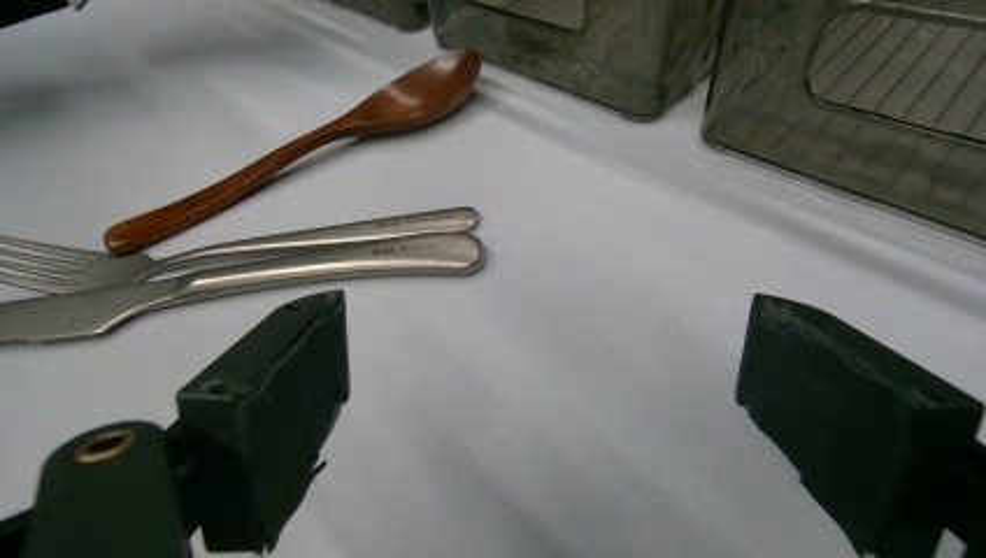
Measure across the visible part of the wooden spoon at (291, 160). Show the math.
Real size ≈ 17.4 cm
Edge pixels: (113, 250), (477, 68)
Apparent size = √((477 - 113)² + (250 - 68)²) = 407 px
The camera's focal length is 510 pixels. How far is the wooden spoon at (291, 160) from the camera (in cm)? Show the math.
Depth = focal length · real size / apparent size = 510 · 17.4 / 407 = 21.8 cm
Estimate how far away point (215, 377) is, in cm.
6.5
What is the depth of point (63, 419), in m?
0.16
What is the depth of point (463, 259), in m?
0.18
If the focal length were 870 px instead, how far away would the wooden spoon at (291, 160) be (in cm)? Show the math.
Depth = focal length · real size / apparent size = 870 · 17.4 / 407 = 37.2 cm
